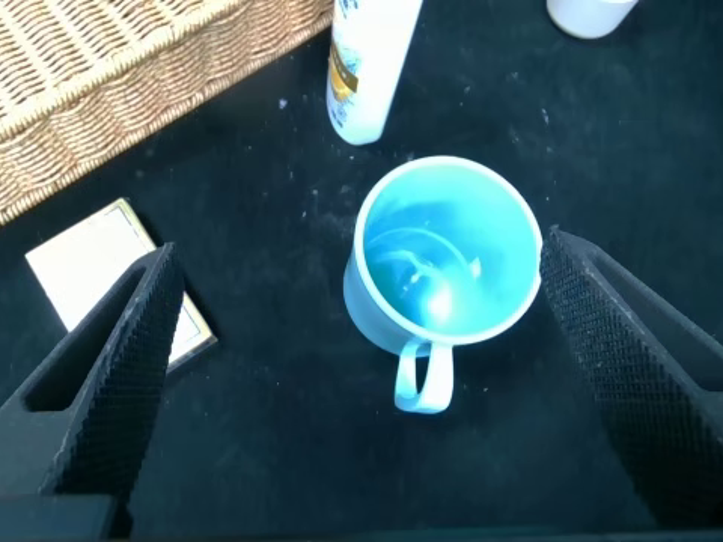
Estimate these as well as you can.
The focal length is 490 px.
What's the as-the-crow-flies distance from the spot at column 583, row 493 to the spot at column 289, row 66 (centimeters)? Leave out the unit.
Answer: 30.8
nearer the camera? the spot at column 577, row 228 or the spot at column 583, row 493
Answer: spot at column 583, row 493
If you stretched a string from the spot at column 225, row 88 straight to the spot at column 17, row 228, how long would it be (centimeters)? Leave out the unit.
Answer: 15.4
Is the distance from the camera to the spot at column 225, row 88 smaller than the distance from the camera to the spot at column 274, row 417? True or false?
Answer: False.
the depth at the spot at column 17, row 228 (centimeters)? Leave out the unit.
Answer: 27.0
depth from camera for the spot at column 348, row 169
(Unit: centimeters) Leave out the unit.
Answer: 30.7
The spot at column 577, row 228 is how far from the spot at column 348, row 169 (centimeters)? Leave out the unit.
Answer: 14.7
